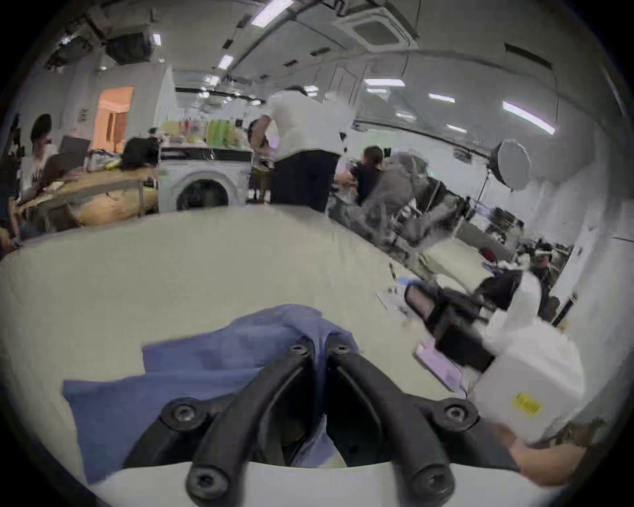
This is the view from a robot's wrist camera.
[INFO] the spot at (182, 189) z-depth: 87.2 centimetres
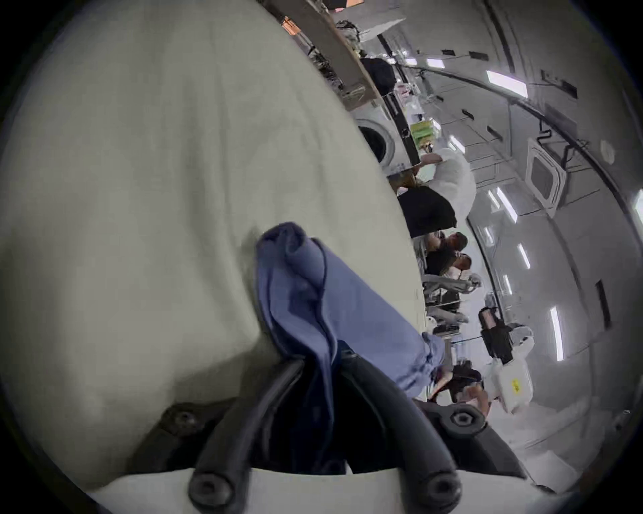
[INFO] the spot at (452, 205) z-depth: 113.0 centimetres
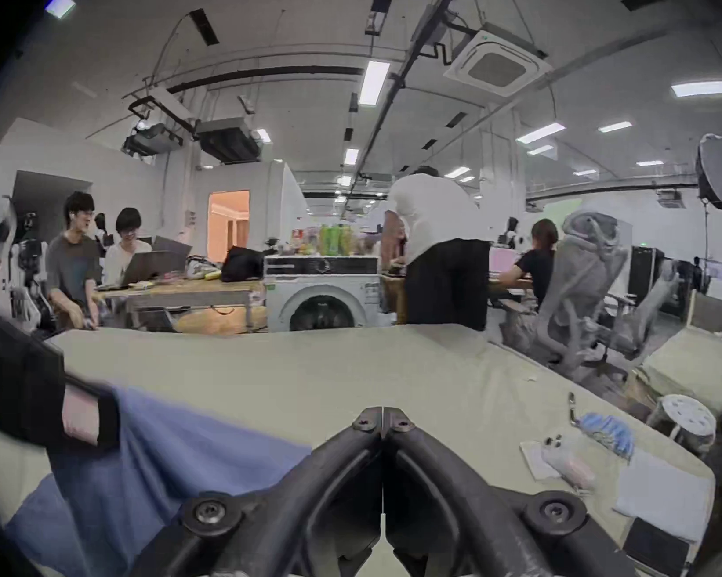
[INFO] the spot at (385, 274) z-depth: 132.3 centimetres
